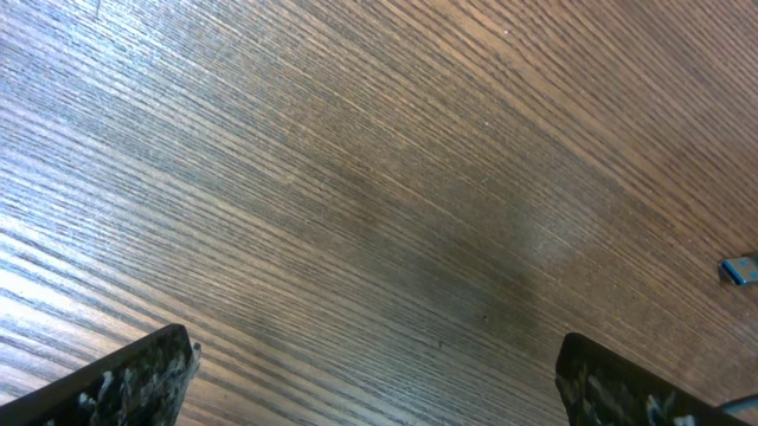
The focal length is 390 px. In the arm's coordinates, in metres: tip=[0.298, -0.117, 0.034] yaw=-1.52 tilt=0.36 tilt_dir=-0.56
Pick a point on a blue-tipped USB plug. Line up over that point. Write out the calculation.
Blue-tipped USB plug: pixel (738, 268)
Going straight down, the gripper lands at: (350, 285)
Error right in the image ~ 0.180 m
Error up in the image ~ -0.004 m
Image right, in the arm's axes = (cos(yaw), sin(yaw)) = (cos(-1.52), sin(-1.52)) = (0.051, -0.999)
Image up, in the arm's axes = (-sin(yaw), cos(yaw)) = (0.999, 0.051)
Move = error right * image right + error up * image up = 0.180 * (0.051, -0.999) + (-0.004) * (0.999, 0.051) = (0.005, -0.180) m
Target = tip + move = (0.298, -0.117) + (0.005, -0.180) = (0.303, -0.297) m
Length of the move = sqrt(0.005**2 + (-0.180)**2) = 0.180 m
Lined up to begin with (within 0.02 m)? 0.180 >= 0.02, so no
